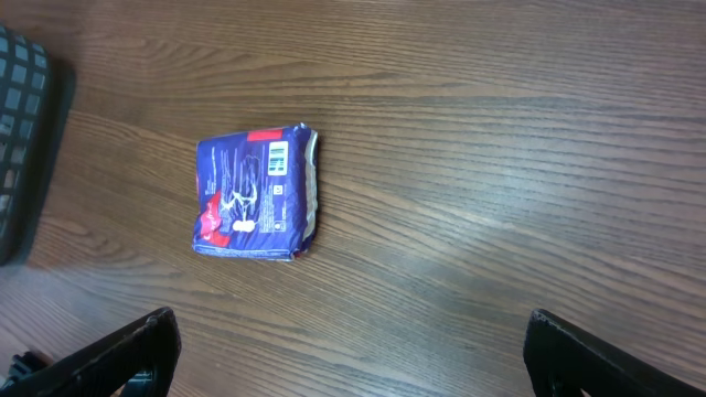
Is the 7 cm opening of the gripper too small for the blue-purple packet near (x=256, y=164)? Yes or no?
Yes.
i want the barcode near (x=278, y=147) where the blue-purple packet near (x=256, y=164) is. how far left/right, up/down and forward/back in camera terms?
Left by 2.2 cm, down by 1.6 cm, forward by 0.5 cm.
